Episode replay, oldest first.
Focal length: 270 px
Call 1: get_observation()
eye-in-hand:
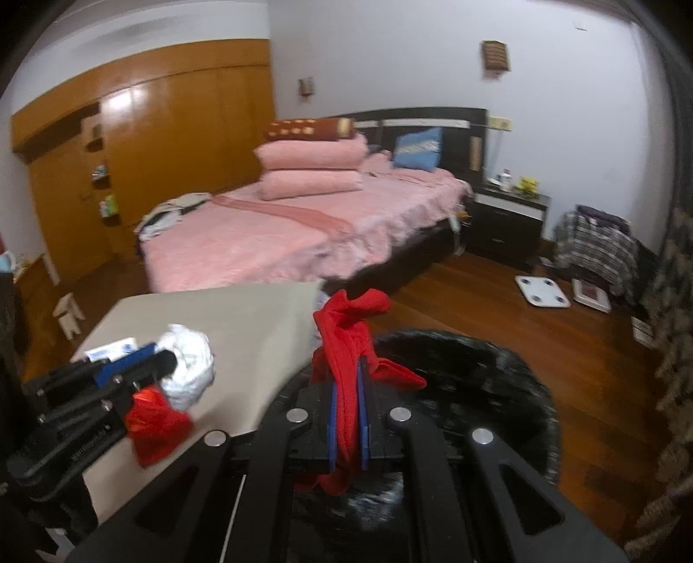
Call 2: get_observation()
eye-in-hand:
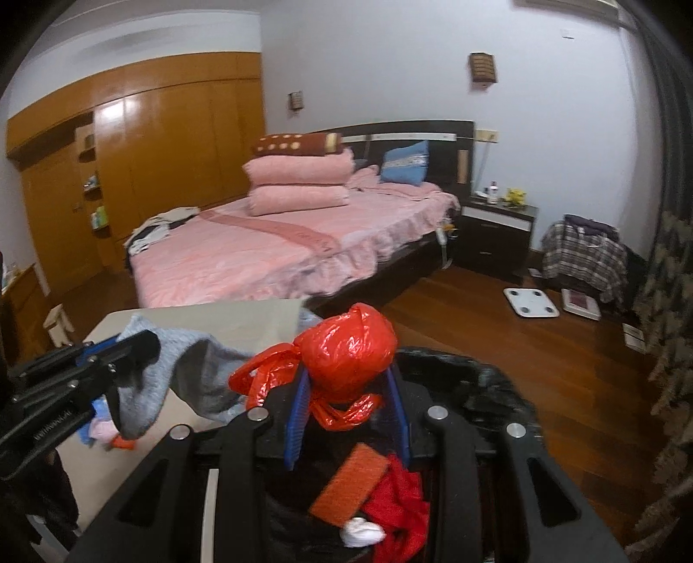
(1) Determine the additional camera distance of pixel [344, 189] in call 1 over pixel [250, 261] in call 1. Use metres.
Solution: 0.6
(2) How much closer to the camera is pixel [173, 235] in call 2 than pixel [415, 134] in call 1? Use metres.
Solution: 0.4
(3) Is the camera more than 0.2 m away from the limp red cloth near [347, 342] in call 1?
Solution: no
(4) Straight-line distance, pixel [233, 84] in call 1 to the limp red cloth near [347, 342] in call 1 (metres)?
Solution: 3.8
